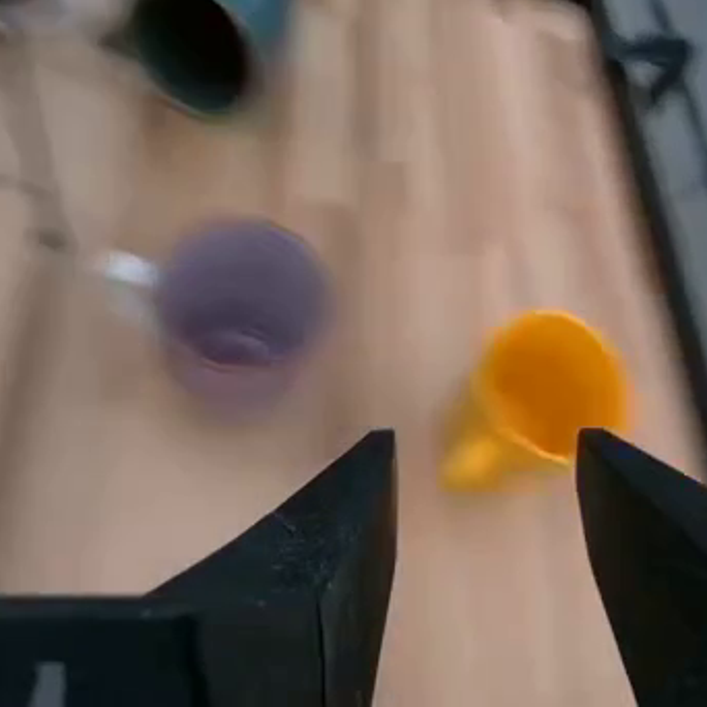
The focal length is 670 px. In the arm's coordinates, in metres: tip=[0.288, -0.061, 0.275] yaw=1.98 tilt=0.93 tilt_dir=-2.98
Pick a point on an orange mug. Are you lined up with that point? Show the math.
Orange mug: at (540, 385)
Spot straight below the gripper: (276, 645)
Gap right in the picture ≈ 0.135 m
Gap up in the picture ≈ 0.144 m
Picture right, in the arm's axes = (cos(yaw), sin(yaw)) = (cos(1.98), sin(1.98)) = (-0.398, 0.917)
Picture up, in the arm's axes = (-sin(yaw), cos(yaw)) = (-0.917, -0.398)
Move = gap right * picture right + gap up * picture up = 0.135 * (-0.398, 0.917) + 0.144 * (-0.917, -0.398) = (-0.186, 0.066) m
New position = tip + move = (0.288, -0.061) + (-0.186, 0.066) = (0.102, 0.005) m
Distance to move = sqrt((-0.186)^2 + 0.066^2) = 0.197 m
Lined up (within 0.02 m)? 0.197 >= 0.02, so no
